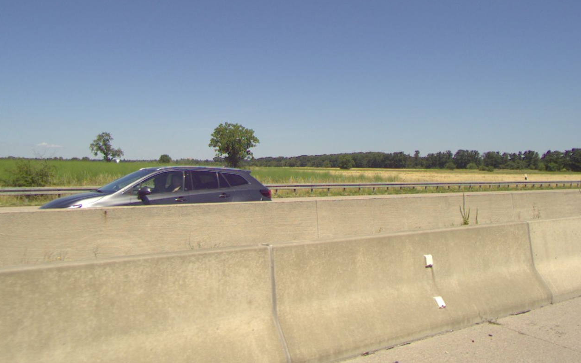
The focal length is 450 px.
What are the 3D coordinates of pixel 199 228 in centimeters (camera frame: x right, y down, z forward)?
(-111, 54, 543)

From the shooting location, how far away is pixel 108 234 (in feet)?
15.8

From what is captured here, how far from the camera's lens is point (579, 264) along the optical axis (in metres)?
6.07

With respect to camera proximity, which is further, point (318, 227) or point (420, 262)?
point (318, 227)

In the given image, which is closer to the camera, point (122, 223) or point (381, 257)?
point (381, 257)

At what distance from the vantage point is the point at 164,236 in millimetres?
5170

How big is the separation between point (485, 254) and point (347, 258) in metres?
1.99

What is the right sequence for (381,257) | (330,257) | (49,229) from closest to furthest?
(330,257)
(381,257)
(49,229)

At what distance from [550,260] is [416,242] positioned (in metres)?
2.30

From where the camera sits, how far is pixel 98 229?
472 centimetres

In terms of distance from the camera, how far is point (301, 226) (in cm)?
642

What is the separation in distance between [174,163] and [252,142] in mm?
30801

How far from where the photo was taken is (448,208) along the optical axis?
8.39 m

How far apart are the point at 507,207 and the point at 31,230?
862 centimetres

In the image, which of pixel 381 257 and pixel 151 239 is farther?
pixel 151 239

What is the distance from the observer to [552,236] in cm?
588

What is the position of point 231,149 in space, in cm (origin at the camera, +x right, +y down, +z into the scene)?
(-925, -485, 7020)

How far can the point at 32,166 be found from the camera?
23984mm

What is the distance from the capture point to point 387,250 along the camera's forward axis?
13.7 ft

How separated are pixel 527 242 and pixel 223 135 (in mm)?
63948

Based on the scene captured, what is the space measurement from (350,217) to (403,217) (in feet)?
3.92

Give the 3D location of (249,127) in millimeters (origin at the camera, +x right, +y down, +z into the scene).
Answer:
(-6541, -8198, 71519)

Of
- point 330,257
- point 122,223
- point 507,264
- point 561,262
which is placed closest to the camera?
point 330,257
